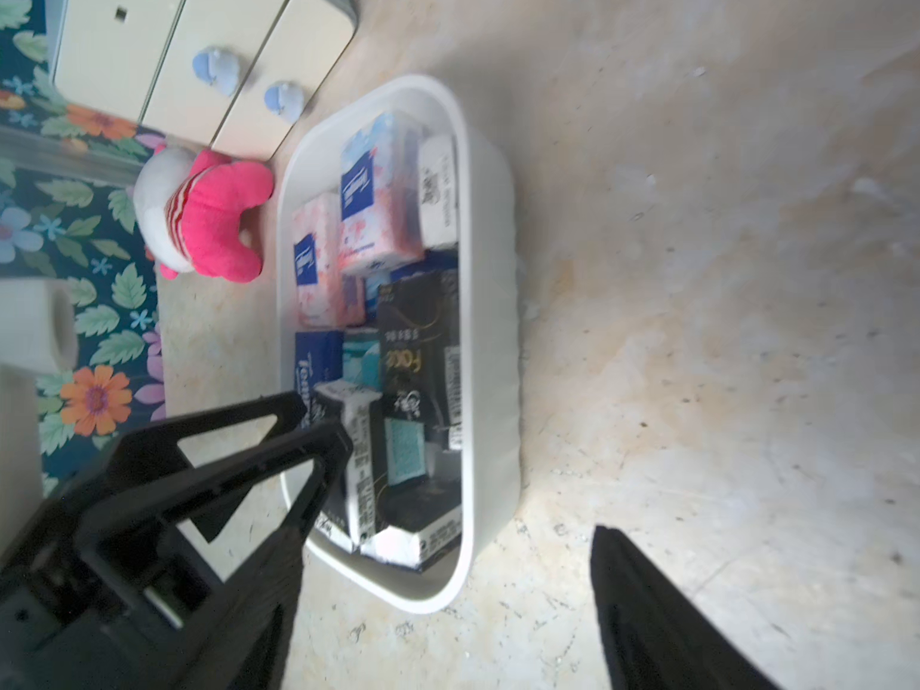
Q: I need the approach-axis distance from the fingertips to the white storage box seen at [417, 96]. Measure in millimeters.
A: 159 mm
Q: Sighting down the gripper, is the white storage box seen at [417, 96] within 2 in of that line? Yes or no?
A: no
